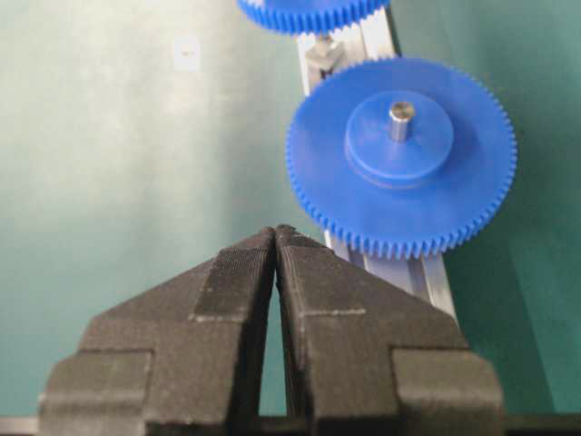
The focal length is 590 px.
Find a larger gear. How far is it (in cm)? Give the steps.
Location: (414, 197)
Edge pixels: (286, 158), (516, 158)
Apparent span = 516 - 286 = 230 px
Real span: about 11.9 cm
Distance = focal length * real span / apparent span = 590 * 11.9 / 230 = 30.5 cm
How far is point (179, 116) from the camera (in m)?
0.399
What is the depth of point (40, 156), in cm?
39.5
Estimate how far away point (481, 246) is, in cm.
33.7
